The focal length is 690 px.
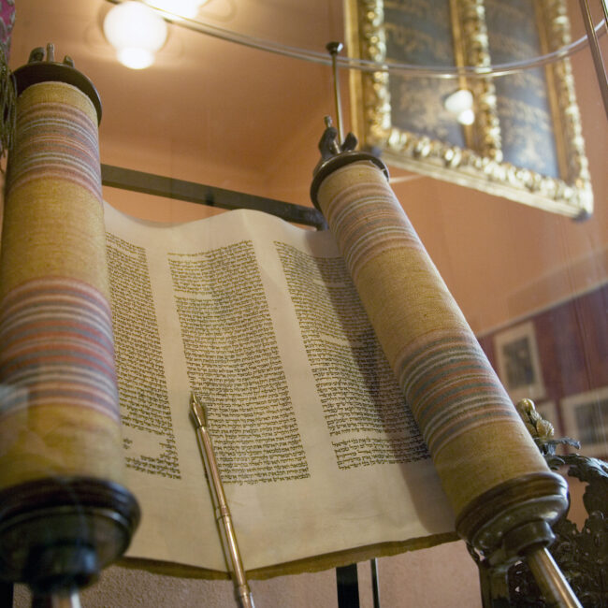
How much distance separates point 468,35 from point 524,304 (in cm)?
78

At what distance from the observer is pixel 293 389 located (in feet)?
2.09

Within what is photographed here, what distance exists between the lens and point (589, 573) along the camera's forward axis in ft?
2.18

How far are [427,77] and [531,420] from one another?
1104 mm

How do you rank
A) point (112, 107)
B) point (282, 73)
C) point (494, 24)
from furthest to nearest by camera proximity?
1. point (494, 24)
2. point (282, 73)
3. point (112, 107)

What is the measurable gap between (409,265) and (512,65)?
36.4 inches

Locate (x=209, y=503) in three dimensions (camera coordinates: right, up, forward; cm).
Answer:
(-7, -15, 53)

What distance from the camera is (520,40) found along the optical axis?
1.75m

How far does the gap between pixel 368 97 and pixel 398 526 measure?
1.12 meters

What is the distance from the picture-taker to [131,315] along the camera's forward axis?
615 mm

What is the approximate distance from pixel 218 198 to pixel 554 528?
21.1 inches

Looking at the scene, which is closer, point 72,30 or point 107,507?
point 107,507

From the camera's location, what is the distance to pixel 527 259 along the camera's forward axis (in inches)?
52.3

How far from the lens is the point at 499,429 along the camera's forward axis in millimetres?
531

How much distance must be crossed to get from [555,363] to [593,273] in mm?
173

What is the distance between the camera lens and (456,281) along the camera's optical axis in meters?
1.26

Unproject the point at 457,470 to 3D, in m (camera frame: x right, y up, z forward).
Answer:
(0.12, -0.13, 0.53)

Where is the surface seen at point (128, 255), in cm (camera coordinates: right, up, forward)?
(-17, 5, 67)

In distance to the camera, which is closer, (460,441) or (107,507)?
(107,507)

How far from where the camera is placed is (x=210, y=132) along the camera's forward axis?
4.12ft

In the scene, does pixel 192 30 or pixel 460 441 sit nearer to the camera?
pixel 460 441

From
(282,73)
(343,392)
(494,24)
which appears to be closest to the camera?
(343,392)

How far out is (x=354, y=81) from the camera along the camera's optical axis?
4.83 feet
